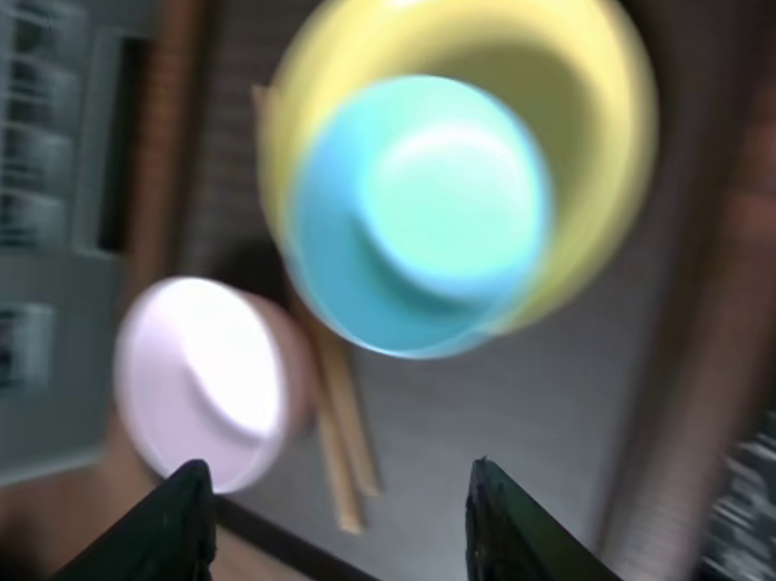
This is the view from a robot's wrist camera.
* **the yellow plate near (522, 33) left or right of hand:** Right
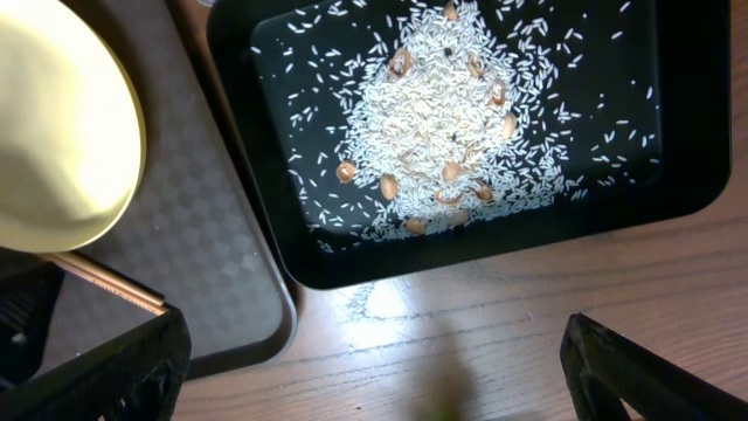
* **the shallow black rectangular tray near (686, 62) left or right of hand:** Right
